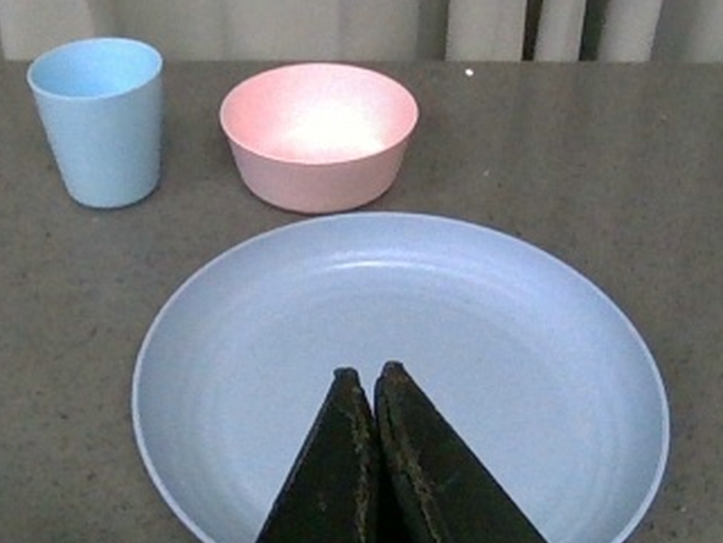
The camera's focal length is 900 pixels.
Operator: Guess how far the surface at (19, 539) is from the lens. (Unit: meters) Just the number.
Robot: 0.351
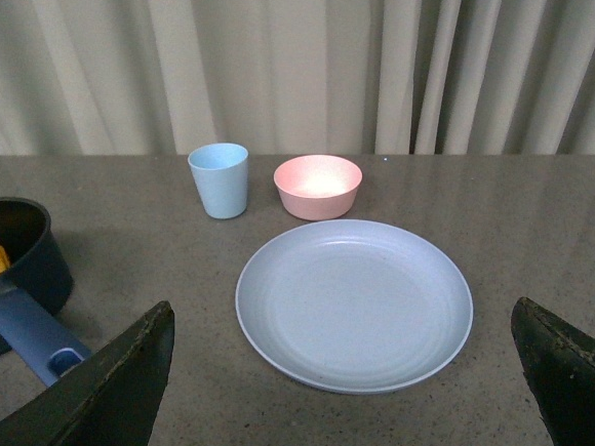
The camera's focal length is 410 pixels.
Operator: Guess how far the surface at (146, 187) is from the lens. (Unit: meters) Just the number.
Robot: 0.627
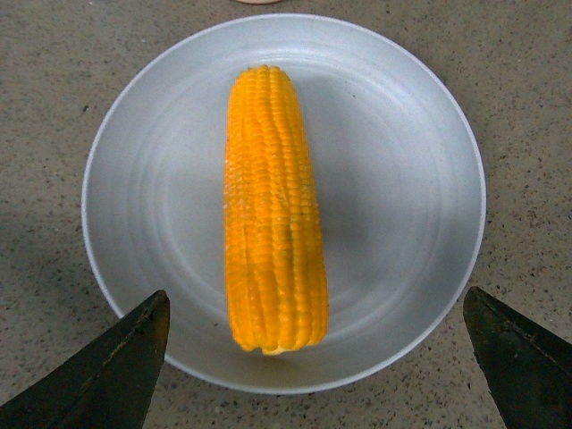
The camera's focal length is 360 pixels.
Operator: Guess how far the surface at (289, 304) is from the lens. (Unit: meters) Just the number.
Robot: 0.158
